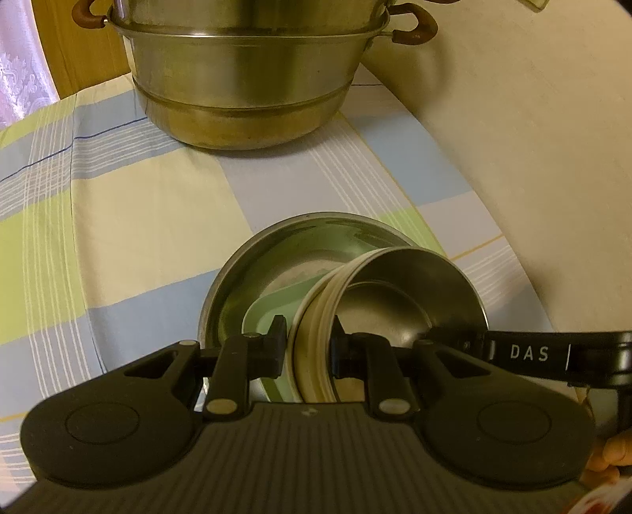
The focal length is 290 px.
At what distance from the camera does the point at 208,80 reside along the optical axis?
19.7 centimetres

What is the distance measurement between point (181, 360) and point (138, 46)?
24.0 cm

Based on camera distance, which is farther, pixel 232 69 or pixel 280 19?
pixel 232 69

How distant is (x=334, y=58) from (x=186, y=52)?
0.413ft

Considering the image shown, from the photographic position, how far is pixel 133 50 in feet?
0.579

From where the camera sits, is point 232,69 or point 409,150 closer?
point 232,69

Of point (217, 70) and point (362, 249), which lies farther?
point (362, 249)

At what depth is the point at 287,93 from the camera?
0.227 meters

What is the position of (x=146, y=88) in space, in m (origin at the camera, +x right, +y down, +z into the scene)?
(-0.151, -0.150, 0.214)

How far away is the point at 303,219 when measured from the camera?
0.237 meters

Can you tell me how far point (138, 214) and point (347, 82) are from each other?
0.246 metres

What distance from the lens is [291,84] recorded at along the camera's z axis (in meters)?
0.220

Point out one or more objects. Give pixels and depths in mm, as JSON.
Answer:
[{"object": "big stacked steel steamer pot", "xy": [244, 79], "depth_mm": 202}, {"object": "pale green squarish plate", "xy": [273, 305], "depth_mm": 230}, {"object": "small round steel bowl", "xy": [399, 292], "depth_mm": 192}]

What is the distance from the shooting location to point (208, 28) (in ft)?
0.511

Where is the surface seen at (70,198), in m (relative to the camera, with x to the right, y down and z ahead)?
(-0.255, -0.055, 0.236)

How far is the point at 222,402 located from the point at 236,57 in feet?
0.723

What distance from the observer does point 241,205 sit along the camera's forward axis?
0.274m

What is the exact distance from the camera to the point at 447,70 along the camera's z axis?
320 mm
